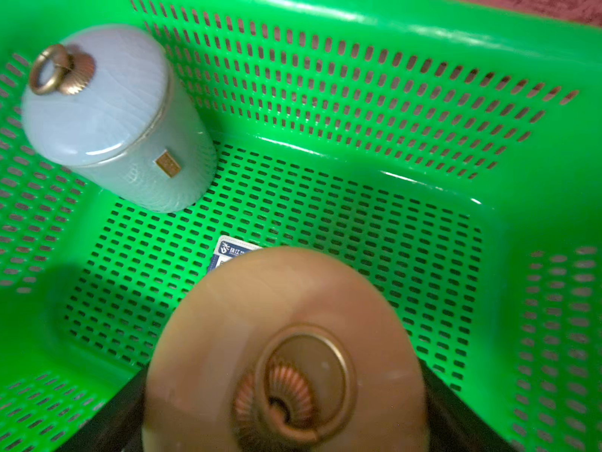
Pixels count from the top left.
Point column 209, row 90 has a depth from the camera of 184 millimetres.
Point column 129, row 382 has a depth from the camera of 67 millimetres.
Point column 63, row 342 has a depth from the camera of 171 millimetres.
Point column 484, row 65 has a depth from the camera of 127 millimetres.
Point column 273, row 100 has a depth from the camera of 176 millimetres.
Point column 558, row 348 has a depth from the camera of 143 millimetres.
